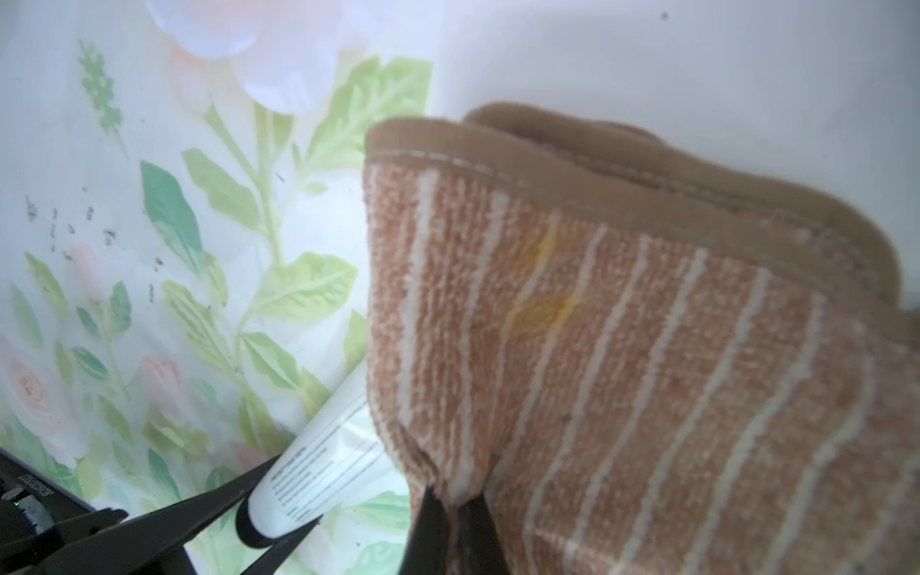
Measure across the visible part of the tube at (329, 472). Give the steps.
Actual size: about 3.3 cm
Opposite edges: (293, 441), (352, 491)
Size in the image = sqrt((352 - 293)^2 + (491 - 441)^2) = 77 px
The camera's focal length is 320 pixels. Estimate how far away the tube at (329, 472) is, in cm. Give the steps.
Distance = focal length * actual size / size in the image = 320 * 3.3 / 77 = 13.7 cm
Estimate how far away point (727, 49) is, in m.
0.081
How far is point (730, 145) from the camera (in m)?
0.085
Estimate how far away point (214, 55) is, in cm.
12.7
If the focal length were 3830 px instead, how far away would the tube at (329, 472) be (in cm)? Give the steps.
Distance = focal length * actual size / size in the image = 3830 * 3.3 / 77 = 164.1 cm
